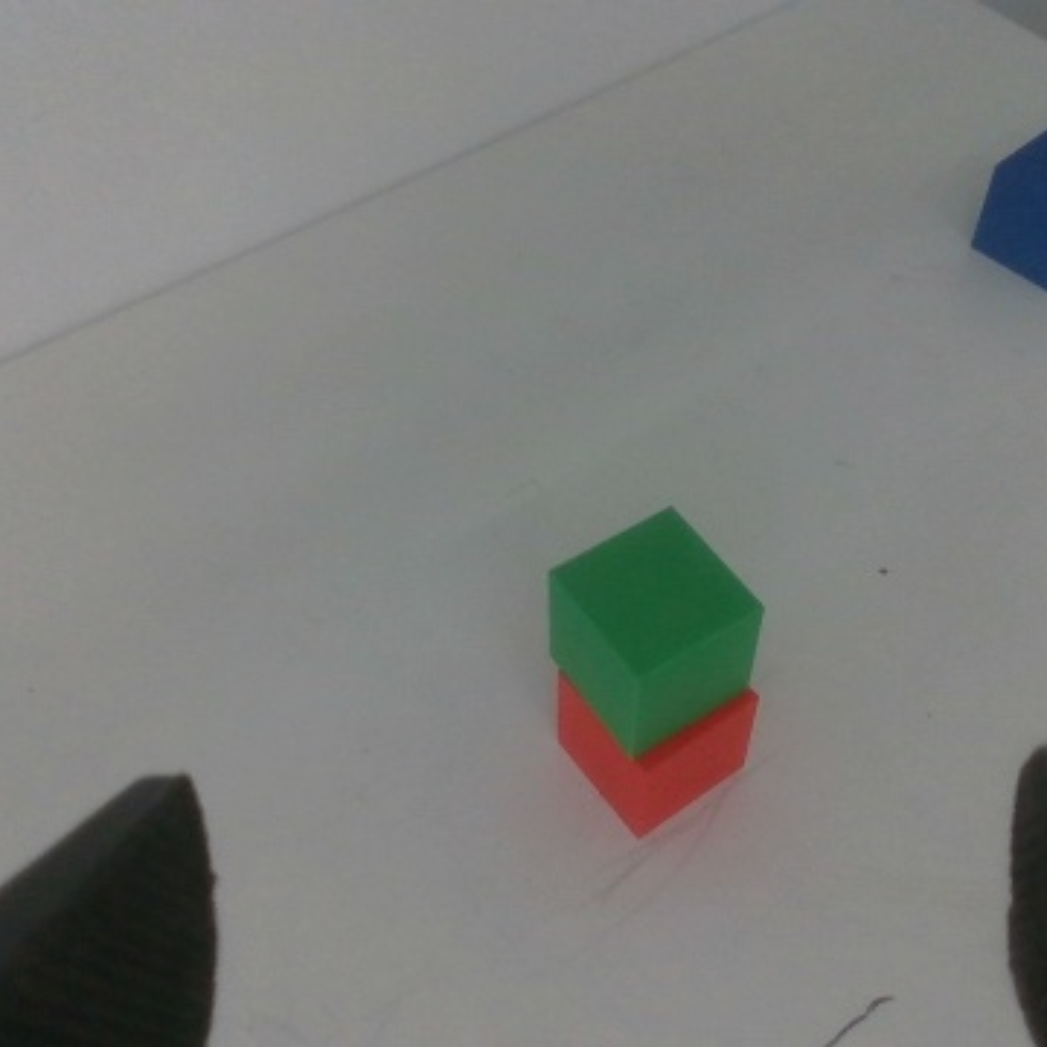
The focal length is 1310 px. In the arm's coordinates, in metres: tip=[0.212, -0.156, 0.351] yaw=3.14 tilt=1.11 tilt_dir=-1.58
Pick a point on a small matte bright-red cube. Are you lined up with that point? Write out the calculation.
Small matte bright-red cube: at (658, 760)
Going straight down, the gripper lands: below the image
Gap right in the image ≈ 0.021 m
Gap up in the image ≈ 0.176 m
Image right, in the arm's axes = (cos(yaw), sin(yaw)) = (cos(3.14), sin(3.14)) = (-1.000, 0.002)
Image up, in the arm's axes = (-sin(yaw), cos(yaw)) = (-0.002, -1.000)
Move = gap right × image right + gap up × image up = 0.021 × (-1.000, 0.002) + 0.176 × (-0.002, -1.000) = (-0.021, -0.176) m
New position = tip + move = (0.212, -0.156) + (-0.021, -0.176) = (0.191, -0.332) m
Distance to move = √((-0.021)² + (-0.176)²) = 0.177 m
Lined up (within 0.02 m)? 0.177 ≥ 0.02, so no
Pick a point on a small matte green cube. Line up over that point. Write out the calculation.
Small matte green cube: at (658, 618)
Going straight down, the gripper lands: below the image
Gap right in the image ≈ 0.020 m
Gap up in the image ≈ 0.191 m
Image right, in the arm's axes = (cos(yaw), sin(yaw)) = (cos(3.14), sin(3.14)) = (-1.000, 0.002)
Image up, in the arm's axes = (-sin(yaw), cos(yaw)) = (-0.002, -1.000)
Move = gap right × image right + gap up × image up = 0.020 × (-1.000, 0.002) + 0.191 × (-0.002, -1.000) = (-0.020, -0.191) m
New position = tip + move = (0.212, -0.156) + (-0.020, -0.191) = (0.192, -0.347) m
Distance to move = √((-0.020)² + (-0.191)²) = 0.192 m
Already lined up (within 0.02 m)? 0.192 ≥ 0.02, so no
